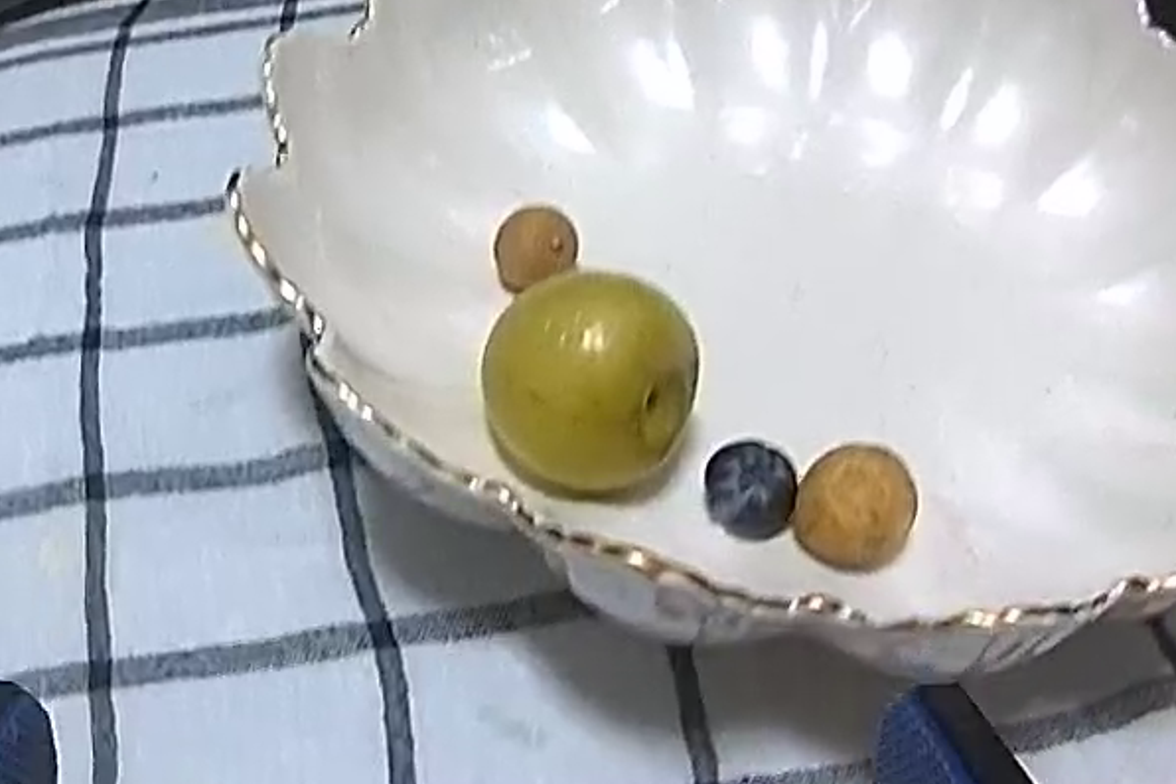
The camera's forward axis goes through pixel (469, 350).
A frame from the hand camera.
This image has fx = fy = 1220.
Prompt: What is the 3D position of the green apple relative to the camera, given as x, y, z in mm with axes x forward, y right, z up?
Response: (249, 26, -2)

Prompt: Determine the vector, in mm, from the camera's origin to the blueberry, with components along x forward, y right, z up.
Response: (259, 63, -25)

